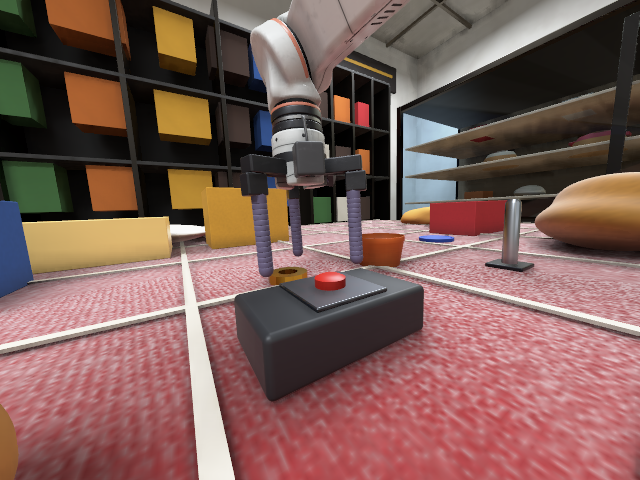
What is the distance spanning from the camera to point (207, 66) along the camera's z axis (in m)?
1.871

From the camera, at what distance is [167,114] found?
60.01 inches

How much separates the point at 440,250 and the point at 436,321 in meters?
0.300

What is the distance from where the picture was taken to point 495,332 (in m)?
0.163

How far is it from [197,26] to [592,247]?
93.71 inches

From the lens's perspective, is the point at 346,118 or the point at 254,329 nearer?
the point at 254,329

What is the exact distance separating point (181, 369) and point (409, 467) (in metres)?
0.127

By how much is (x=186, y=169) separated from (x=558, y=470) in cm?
197.0

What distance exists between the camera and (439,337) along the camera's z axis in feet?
0.522

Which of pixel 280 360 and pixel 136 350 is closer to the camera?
pixel 280 360

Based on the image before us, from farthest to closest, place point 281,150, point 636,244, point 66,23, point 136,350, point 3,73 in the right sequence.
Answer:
point 66,23 > point 3,73 > point 636,244 > point 281,150 > point 136,350

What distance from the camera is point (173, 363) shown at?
0.142 metres

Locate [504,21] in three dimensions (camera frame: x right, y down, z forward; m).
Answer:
(2.224, -2.633, 2.748)

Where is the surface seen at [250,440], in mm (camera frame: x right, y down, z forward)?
(-28, 81, 92)

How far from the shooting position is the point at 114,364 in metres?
0.144

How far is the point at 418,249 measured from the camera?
1.603 feet

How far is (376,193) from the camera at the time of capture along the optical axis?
2818 mm

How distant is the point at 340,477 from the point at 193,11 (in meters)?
2.301

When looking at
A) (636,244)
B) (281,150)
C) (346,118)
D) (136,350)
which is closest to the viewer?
(136,350)

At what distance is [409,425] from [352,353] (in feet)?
0.139

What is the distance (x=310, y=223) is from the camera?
2166 mm

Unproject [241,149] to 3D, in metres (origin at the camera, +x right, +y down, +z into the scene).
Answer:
(-0.712, -0.821, 2.067)

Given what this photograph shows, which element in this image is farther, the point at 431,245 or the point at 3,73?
the point at 3,73
